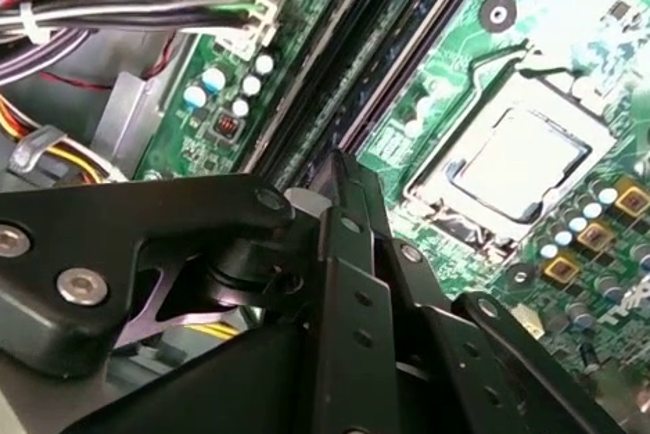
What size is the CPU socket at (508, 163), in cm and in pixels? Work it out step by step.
Actual size ≈ 6.6 cm
Edges: (447, 232), (569, 96)
Size in the image = sqrt((569 - 447)^2 + (232 - 96)^2) = 183 px
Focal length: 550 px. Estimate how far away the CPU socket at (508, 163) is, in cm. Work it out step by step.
Depth = focal length * actual size / size in the image = 550 * 6.6 / 183 = 19.8 cm
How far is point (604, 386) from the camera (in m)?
0.244
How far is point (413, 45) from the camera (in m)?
0.175
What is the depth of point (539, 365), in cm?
10.8
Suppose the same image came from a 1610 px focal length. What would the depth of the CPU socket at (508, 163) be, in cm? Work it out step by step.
Depth = focal length * actual size / size in the image = 1610 * 6.6 / 183 = 58.1 cm
